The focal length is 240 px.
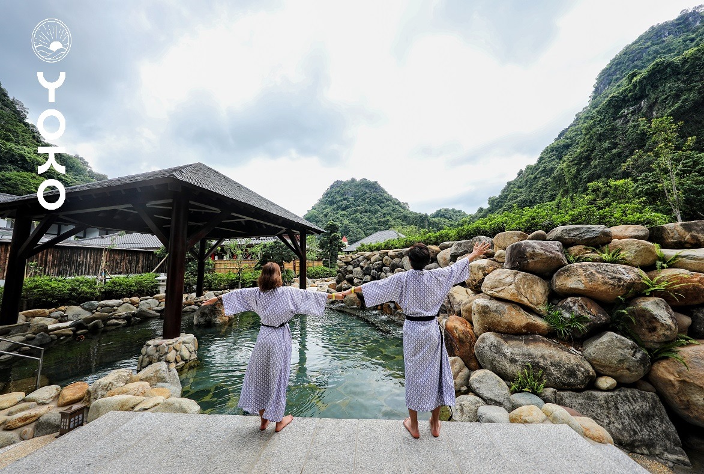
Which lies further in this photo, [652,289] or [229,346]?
[229,346]

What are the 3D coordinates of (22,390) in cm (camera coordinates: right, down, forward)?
(-535, 250, 398)

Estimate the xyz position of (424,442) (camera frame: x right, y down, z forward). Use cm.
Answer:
(63, 179, 213)

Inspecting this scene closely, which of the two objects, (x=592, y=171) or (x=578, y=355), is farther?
(x=592, y=171)

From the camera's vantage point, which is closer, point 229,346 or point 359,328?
point 229,346

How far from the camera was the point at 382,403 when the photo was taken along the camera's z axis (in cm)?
377

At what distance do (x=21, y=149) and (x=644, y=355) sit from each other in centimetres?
4091

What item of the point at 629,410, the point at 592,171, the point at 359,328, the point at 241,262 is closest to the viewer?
the point at 629,410

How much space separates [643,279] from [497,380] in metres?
2.34

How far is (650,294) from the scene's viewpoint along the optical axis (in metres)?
3.25

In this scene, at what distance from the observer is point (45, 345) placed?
6035mm

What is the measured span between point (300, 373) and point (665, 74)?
31925 millimetres

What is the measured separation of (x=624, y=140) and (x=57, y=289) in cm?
3378

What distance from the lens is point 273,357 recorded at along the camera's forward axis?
90.2 inches

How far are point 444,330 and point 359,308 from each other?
6028 millimetres

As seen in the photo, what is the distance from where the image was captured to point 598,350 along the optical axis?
3080 millimetres

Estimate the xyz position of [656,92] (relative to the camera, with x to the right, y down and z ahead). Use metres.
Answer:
(23.21, -11.04, 18.69)

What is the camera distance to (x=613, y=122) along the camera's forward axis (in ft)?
67.9

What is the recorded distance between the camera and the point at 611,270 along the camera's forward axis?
11.0ft

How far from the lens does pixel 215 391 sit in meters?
4.09

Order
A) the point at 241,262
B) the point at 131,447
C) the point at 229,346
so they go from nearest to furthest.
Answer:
the point at 131,447
the point at 229,346
the point at 241,262

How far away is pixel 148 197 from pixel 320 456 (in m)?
6.24

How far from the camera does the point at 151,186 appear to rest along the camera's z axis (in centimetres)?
513
